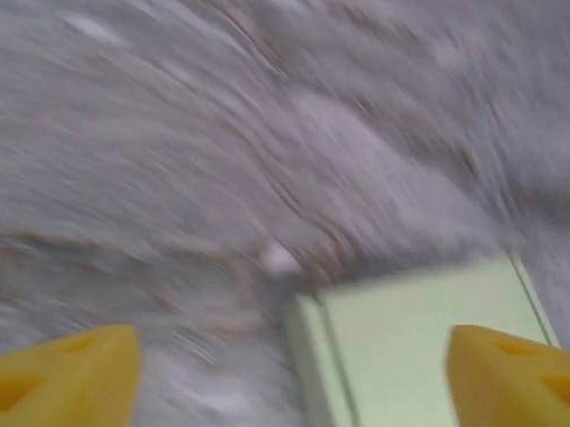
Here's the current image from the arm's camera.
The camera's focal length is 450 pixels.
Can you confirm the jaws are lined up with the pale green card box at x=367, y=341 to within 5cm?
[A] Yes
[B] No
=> B
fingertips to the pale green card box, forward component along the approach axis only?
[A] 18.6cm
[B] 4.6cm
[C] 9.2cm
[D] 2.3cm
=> C
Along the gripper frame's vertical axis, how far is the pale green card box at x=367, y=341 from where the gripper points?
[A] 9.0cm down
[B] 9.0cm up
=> A
